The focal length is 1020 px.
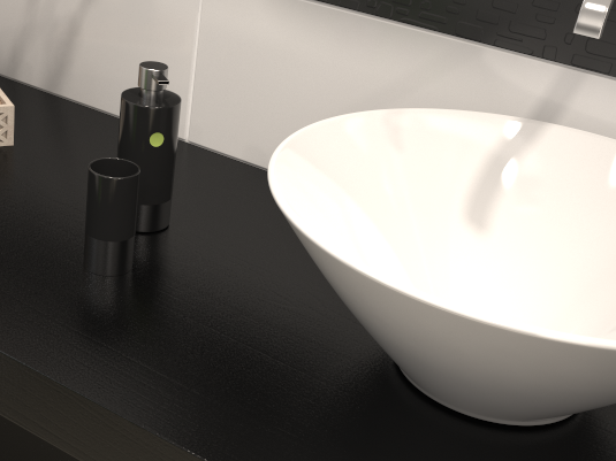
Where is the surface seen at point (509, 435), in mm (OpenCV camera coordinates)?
(207, 212, 1079)

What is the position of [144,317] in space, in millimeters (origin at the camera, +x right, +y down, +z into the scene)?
(-190, 102, 1173)

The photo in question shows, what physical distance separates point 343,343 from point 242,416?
20 centimetres

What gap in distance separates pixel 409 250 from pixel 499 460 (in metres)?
0.31

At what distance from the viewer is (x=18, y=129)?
5.37 feet

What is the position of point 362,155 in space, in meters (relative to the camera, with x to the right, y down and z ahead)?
(0.06, -0.09, 1.25)

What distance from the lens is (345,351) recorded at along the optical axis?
1178 mm

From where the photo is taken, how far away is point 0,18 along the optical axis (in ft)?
5.97

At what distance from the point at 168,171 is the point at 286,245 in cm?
19

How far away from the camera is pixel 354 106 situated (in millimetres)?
1519

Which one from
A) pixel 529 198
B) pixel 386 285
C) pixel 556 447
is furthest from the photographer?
pixel 529 198

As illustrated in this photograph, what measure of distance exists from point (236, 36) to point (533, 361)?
86 cm

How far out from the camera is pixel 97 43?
1724mm

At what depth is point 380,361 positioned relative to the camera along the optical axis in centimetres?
117

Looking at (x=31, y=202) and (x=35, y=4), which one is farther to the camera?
(x=35, y=4)

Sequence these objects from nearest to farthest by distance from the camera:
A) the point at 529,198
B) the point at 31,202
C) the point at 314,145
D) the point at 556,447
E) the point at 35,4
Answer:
the point at 556,447, the point at 314,145, the point at 529,198, the point at 31,202, the point at 35,4

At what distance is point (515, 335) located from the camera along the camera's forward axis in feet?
2.79

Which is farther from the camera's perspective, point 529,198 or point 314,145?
point 529,198

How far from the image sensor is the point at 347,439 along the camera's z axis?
103 cm

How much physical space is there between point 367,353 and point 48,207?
1.67 ft

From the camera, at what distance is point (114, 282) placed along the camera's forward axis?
1238mm

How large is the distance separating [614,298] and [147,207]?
0.59 m

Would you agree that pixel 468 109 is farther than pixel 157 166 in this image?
Yes
